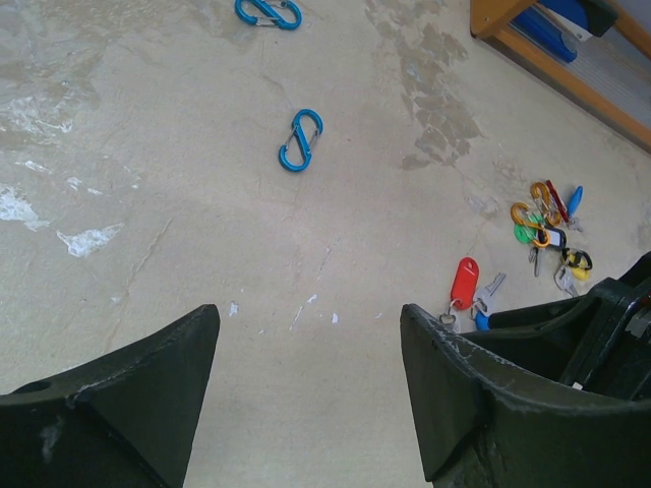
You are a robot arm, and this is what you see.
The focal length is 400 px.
Which has the larger depth value, pixel (530, 425) or pixel (417, 208)? Return JSON.
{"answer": "pixel (417, 208)"}
Could you estimate how far pixel (525, 420) is from the camera? Report lengths in centimeters. Roughly is fine. Return JSON.
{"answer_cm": 6}
At what distance from the camera does pixel (121, 118) appear? Report lengths in centimeters. Roughly is fine. Return JSON.
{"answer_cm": 23}
Determine whether pixel (389, 291) is positioned farther from the camera than pixel (581, 131). Return JSON.
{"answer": false}
What's the camera depth reading for pixel (578, 123)? Report lengths in centimeters. Roughly is fine. Return JSON.
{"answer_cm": 49}
